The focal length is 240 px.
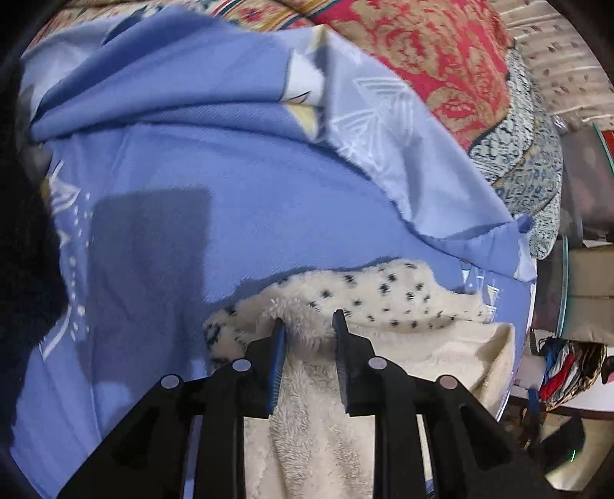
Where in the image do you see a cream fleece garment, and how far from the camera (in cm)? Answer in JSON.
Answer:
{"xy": [384, 292], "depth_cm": 17.4}

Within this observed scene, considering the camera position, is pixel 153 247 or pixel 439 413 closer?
pixel 439 413

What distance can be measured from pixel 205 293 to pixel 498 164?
379 mm

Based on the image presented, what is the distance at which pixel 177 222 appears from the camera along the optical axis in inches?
5.10

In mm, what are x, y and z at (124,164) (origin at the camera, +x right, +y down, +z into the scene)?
(-122, -64, 111)

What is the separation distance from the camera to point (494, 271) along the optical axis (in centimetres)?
32.2

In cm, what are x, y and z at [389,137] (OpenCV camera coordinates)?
(6.9, -10.5, 17.2)

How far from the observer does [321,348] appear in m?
0.108

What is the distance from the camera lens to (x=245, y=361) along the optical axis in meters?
0.080

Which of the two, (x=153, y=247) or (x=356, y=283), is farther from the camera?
(x=356, y=283)

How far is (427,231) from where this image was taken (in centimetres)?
22.5

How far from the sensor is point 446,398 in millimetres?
57

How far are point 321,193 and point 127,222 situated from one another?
0.456 feet

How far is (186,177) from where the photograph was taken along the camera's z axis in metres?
0.131

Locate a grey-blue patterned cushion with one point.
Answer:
(526, 154)

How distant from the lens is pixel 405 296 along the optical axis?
181 mm

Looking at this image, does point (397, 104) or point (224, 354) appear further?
point (397, 104)

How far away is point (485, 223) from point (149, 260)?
375 mm

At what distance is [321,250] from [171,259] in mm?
106

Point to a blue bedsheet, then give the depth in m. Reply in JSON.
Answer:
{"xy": [215, 161], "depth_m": 0.139}
